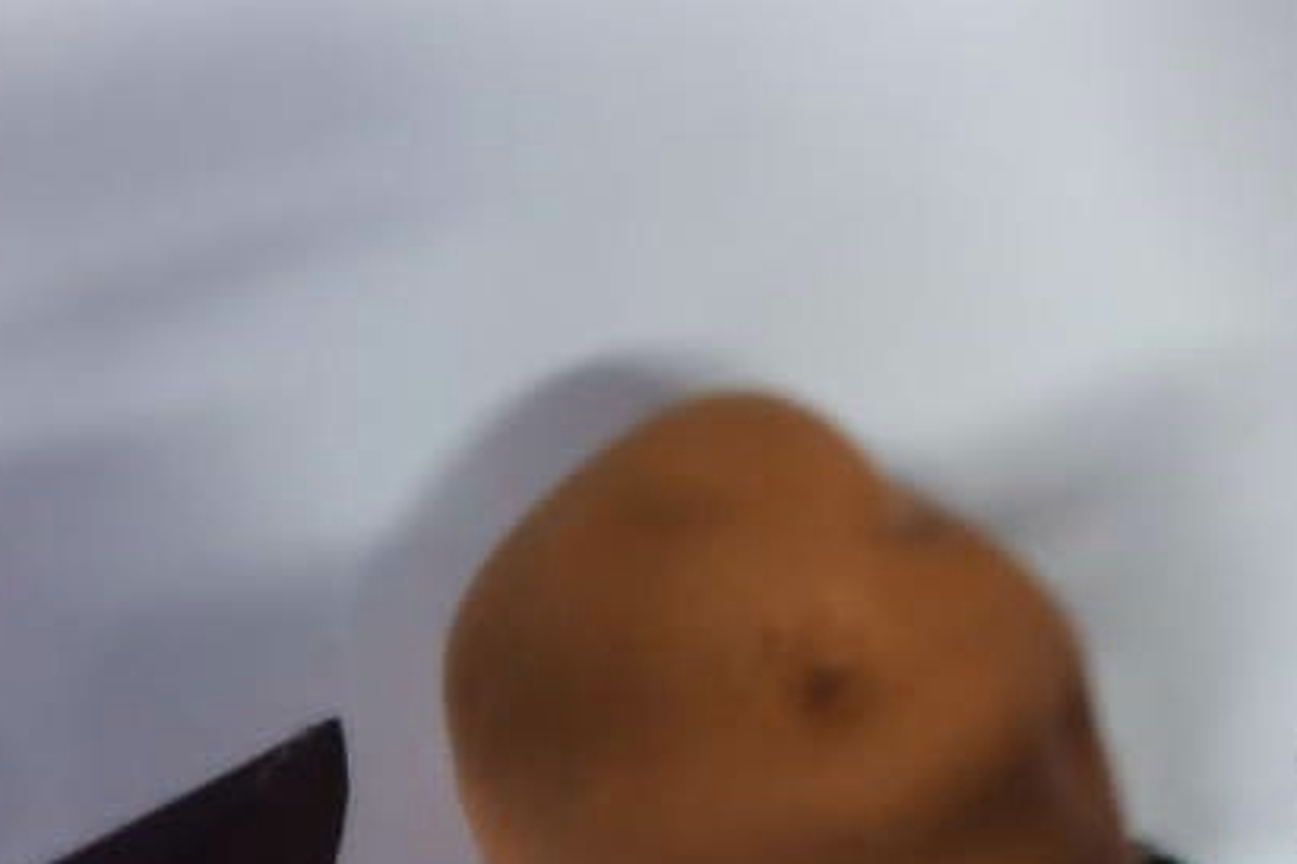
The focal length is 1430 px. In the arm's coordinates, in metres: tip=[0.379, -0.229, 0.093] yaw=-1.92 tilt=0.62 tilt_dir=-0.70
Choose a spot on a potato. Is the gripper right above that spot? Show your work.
Potato: at (798, 827)
Spot straight below the gripper: (825, 821)
Gap right in the image ≈ -0.003 m
Gap up in the image ≈ 0.000 m
Image right, in the arm's axes = (cos(yaw), sin(yaw)) = (cos(-1.92), sin(-1.92)) = (-0.342, -0.940)
Image up, in the arm's axes = (-sin(yaw), cos(yaw)) = (0.940, -0.342)
Move = gap right × image right + gap up × image up = -0.003 × (-0.342, -0.940) + 0.000 × (0.940, -0.342) = (0.001, 0.003) m
Goal = tip + move = (0.379, -0.229) + (0.001, 0.003) = (0.380, -0.226) m
Distance to move = √(0.001² + 0.003²) = 0.003 m
Lined up (within 0.02 m)? 0.003 < 0.02, so yes
